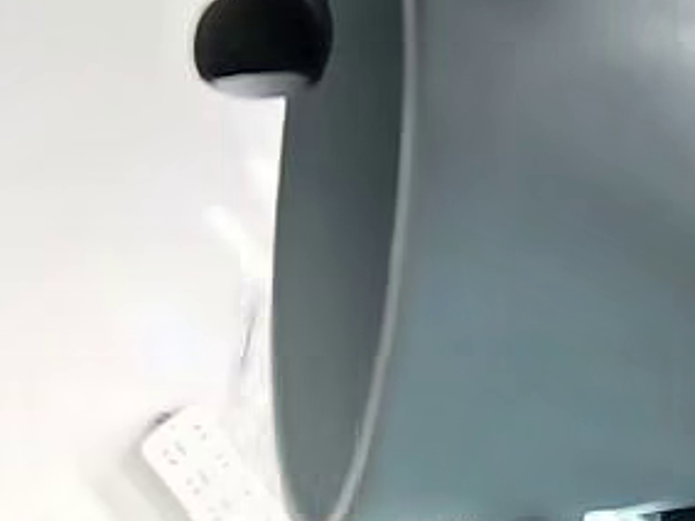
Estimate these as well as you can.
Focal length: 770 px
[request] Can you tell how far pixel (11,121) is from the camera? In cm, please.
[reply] Approximately 82.3 cm.
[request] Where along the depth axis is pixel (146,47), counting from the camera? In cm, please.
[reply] Approximately 87.8 cm.
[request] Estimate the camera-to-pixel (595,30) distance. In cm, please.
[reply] Approximately 8.5 cm.
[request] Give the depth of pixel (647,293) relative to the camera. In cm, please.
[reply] Approximately 8.4 cm.
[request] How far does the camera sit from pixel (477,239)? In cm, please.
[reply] Approximately 8.0 cm.
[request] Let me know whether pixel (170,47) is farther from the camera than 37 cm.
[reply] Yes.
